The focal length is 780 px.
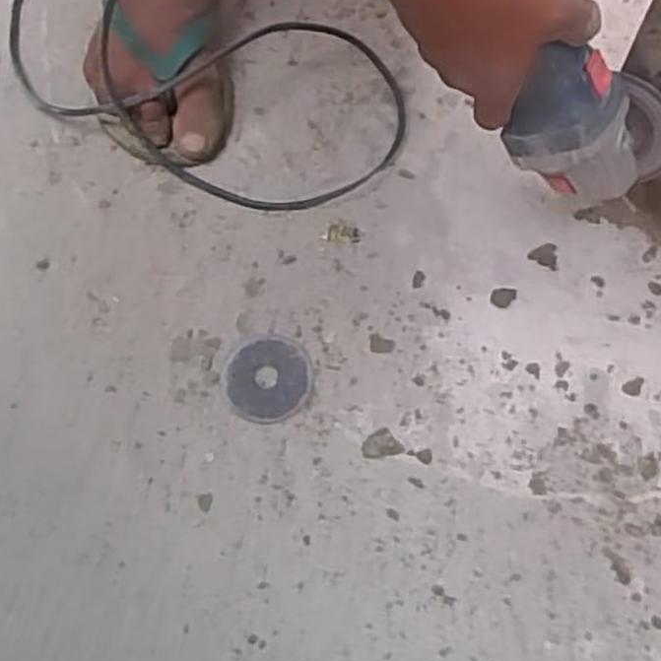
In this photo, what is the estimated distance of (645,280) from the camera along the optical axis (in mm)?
570

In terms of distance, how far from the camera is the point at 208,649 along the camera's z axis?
1.574 feet

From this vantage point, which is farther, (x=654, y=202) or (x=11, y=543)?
(x=654, y=202)

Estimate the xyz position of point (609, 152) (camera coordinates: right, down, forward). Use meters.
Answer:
(0.173, -0.111, 0.475)

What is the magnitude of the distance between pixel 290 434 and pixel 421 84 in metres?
0.310

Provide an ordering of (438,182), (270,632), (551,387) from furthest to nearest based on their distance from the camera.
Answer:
1. (438,182)
2. (551,387)
3. (270,632)

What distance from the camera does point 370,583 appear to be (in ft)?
1.616

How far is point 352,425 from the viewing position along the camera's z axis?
1.734 feet

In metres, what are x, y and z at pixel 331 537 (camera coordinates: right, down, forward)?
(0.001, 0.129, 0.502)

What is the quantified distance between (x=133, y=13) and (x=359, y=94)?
0.605ft

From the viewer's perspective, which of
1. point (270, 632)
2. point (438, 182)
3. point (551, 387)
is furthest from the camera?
point (438, 182)

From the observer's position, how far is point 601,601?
0.490 meters

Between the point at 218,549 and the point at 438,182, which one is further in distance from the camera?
the point at 438,182

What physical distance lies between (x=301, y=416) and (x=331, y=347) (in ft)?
0.173

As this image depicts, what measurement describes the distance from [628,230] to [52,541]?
18.01 inches

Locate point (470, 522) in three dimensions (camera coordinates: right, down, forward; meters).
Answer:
(0.089, 0.122, 0.505)

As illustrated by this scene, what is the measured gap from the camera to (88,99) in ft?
2.030

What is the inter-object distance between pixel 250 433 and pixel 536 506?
0.628ft

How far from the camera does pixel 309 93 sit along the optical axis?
0.634m

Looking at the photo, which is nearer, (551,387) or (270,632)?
(270,632)

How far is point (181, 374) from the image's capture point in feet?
1.785

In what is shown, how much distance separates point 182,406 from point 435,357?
0.176 m

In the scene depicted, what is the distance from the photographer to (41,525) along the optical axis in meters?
0.504
